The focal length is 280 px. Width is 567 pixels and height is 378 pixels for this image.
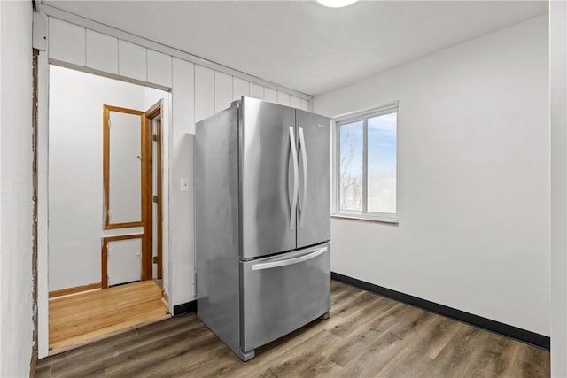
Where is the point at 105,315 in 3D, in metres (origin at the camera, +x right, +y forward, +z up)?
(-1.61, 2.50, -1.15)

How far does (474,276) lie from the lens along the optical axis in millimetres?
2305

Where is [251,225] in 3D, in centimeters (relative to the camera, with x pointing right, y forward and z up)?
(-22, 192, -25)

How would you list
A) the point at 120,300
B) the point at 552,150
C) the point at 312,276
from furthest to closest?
the point at 120,300, the point at 312,276, the point at 552,150

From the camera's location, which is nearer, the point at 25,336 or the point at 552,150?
the point at 552,150

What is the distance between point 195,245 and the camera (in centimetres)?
258

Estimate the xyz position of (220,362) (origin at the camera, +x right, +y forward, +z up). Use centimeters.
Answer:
(-43, 185, -117)

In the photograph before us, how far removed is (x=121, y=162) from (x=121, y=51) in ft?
4.99

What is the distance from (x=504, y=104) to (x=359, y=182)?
1.55 m

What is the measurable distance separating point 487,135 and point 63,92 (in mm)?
4123

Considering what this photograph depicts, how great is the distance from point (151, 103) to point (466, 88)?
3.27m

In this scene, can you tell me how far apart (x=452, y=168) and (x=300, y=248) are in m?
1.51

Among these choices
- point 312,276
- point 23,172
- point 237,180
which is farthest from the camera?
point 312,276

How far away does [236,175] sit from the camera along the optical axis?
6.38ft

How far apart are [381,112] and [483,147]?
1.10 m

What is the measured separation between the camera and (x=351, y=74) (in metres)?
2.97

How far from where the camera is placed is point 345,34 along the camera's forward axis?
2.20 m

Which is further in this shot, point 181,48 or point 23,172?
point 181,48

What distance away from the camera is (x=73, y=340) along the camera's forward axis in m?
2.08

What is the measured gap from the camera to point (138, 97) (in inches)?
135

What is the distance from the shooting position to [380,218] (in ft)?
9.96

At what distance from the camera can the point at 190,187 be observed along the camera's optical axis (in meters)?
2.59

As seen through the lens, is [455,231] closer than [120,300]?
Yes
